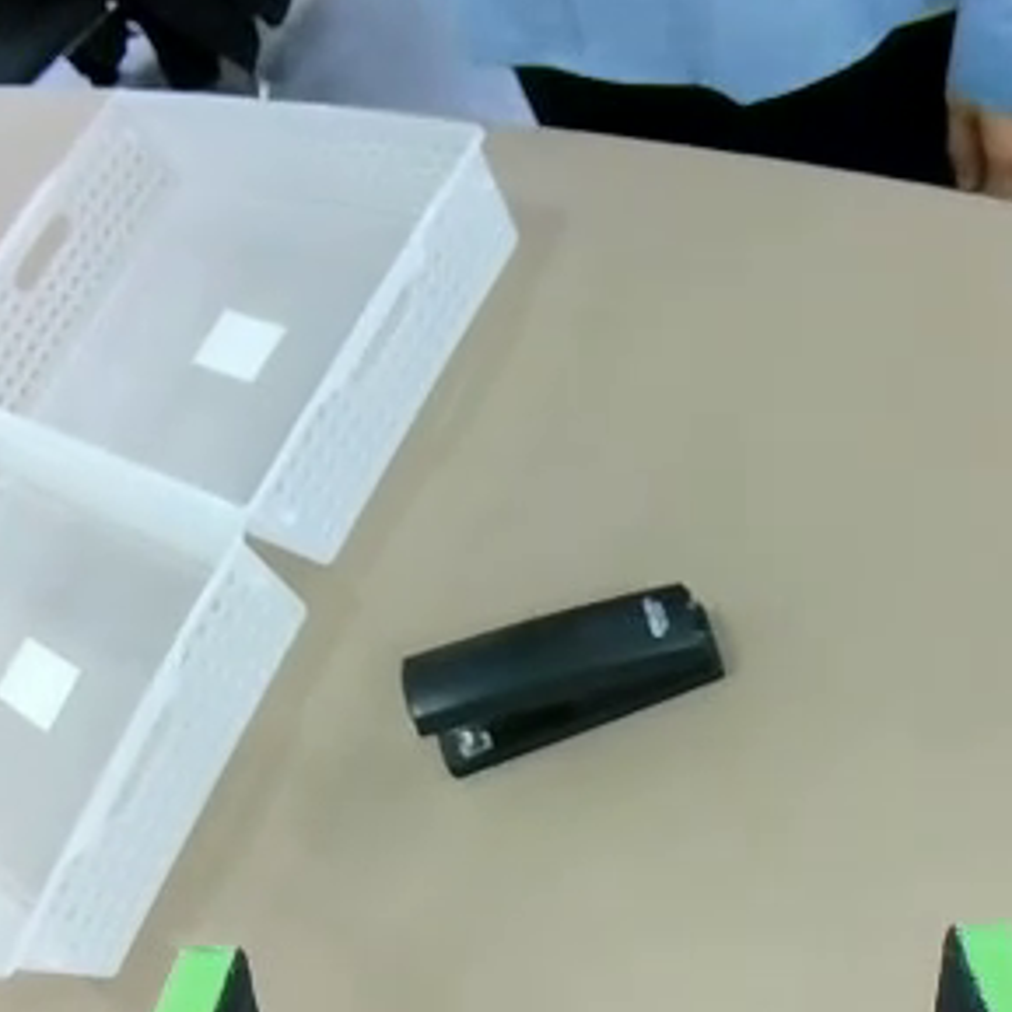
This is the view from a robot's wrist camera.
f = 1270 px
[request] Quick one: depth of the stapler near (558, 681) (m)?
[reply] I'd say 0.464 meters.
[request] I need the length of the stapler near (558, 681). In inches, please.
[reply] Around 4.5 inches long.
